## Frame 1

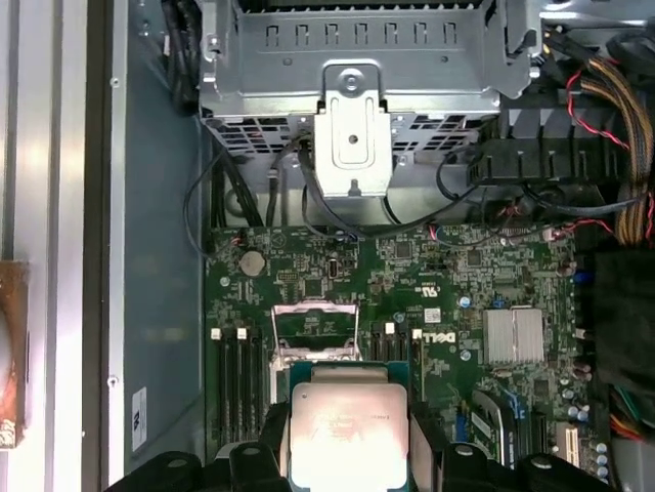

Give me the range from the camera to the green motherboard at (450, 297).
Approx. 0.331 m
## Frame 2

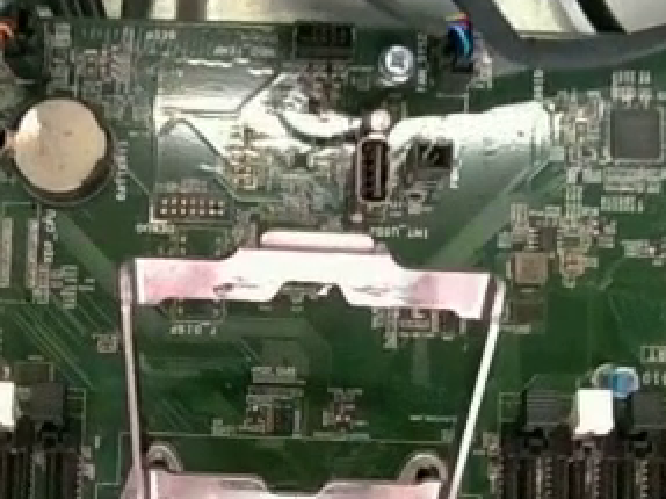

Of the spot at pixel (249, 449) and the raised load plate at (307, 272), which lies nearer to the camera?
The raised load plate at (307, 272)
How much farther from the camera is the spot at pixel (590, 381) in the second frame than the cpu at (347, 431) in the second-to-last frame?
0.051 m
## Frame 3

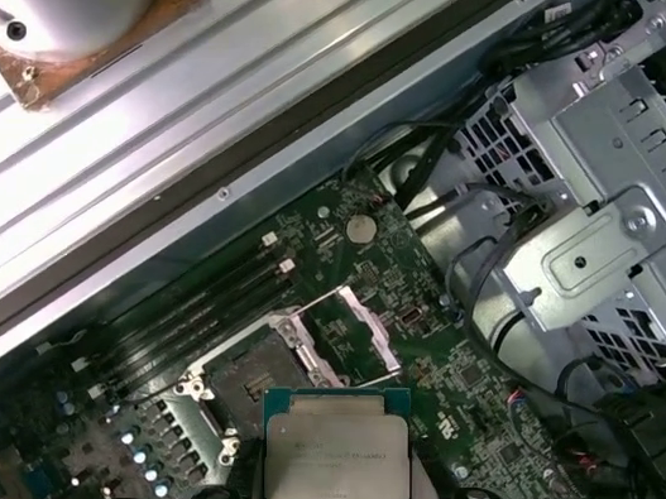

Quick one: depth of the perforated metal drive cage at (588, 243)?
Approx. 0.264 m
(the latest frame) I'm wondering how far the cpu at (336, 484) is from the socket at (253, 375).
Approx. 0.191 m
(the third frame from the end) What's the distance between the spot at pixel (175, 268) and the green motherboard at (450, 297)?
Approx. 0.213 m
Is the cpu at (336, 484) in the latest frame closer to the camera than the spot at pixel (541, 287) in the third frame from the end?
Yes
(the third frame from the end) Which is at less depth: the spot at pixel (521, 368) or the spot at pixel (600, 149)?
The spot at pixel (600, 149)
